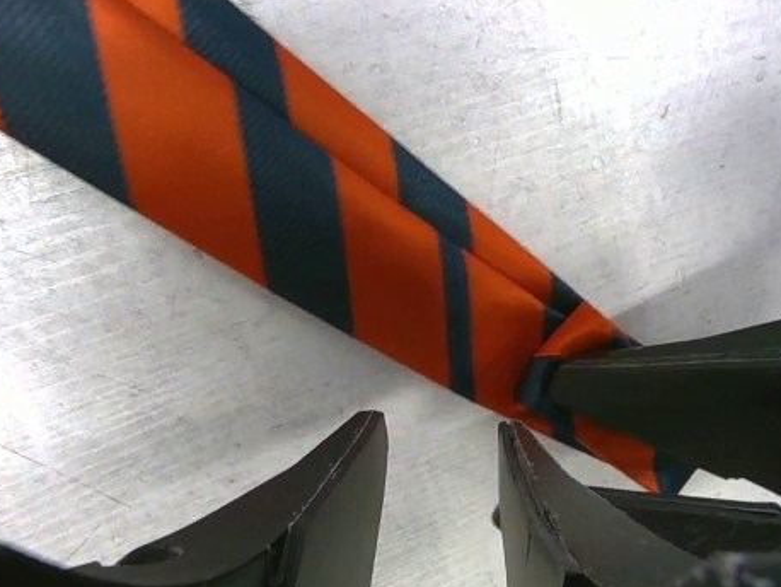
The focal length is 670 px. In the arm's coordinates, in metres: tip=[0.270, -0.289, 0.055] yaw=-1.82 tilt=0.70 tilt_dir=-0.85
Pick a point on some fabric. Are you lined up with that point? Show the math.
Fabric: at (96, 50)
Spot straight below the gripper: (383, 376)
Gap right in the image: about -0.058 m
Gap up in the image: about 0.079 m
Image right, in the arm's axes = (cos(yaw), sin(yaw)) = (cos(-1.82), sin(-1.82)) = (-0.247, -0.969)
Image up, in the arm's axes = (-sin(yaw), cos(yaw)) = (0.969, -0.247)
Move = gap right * image right + gap up * image up = -0.058 * (-0.247, -0.969) + 0.079 * (0.969, -0.247) = (0.091, 0.037) m
New position = tip + move = (0.270, -0.289) + (0.091, 0.037) = (0.361, -0.252) m
Length of the move = sqrt(0.091^2 + 0.037^2) = 0.098 m
Lined up (within 0.02 m)? 0.098 >= 0.02, so no
